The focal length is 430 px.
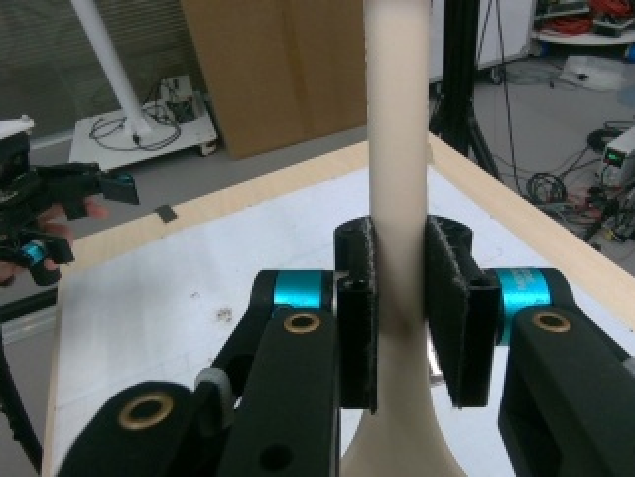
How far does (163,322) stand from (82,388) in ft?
0.30

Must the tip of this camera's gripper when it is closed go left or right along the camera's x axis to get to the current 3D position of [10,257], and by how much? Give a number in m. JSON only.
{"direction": "left", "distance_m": 0.253}

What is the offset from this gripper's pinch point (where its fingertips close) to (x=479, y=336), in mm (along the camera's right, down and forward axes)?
(10, 11, -37)

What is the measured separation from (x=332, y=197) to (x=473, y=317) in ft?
1.76

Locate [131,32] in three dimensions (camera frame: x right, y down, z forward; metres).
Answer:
(-0.896, -1.001, 2.170)

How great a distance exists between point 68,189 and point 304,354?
443 mm

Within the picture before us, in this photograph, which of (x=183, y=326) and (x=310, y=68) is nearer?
(x=183, y=326)

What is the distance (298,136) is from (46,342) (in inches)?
50.54

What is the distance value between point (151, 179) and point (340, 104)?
929mm

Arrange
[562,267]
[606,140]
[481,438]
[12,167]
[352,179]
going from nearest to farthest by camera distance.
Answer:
[481,438] < [12,167] < [562,267] < [352,179] < [606,140]

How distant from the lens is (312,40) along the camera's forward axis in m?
1.83

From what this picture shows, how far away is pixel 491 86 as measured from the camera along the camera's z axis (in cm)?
235.2

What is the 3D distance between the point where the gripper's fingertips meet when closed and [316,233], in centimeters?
44.0

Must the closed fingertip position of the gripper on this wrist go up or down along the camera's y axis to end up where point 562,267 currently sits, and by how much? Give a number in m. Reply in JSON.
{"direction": "down", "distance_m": 0.026}

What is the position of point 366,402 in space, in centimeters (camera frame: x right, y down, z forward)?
(0.9, 3.0, 8.0)

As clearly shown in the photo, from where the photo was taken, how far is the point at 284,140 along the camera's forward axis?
6.746ft

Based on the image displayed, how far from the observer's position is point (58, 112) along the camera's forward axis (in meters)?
2.34

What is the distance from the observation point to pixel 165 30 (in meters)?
2.21

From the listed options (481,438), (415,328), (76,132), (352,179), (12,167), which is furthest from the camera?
(76,132)

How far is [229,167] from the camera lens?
200.4 cm

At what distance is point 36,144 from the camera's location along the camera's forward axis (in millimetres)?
2392

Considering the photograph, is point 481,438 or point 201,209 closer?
point 481,438

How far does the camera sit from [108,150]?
209.7cm

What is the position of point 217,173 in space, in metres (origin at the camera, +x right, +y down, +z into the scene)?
(-0.443, -0.289, 1.979)

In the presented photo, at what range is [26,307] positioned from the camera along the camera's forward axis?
142.2 centimetres

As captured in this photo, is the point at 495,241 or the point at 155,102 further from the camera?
the point at 155,102

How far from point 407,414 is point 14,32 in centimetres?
261.2
